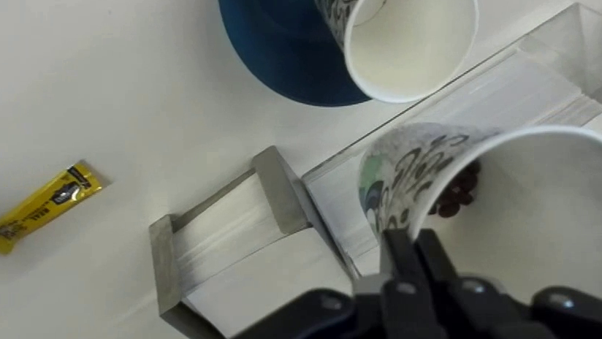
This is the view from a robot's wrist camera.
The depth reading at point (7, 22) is 0.37 m.
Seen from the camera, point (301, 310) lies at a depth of 0.12 m.
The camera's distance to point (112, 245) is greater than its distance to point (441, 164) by 0.33 m.
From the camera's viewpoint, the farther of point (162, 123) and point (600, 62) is point (600, 62).
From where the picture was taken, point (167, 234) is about 0.48 m away.
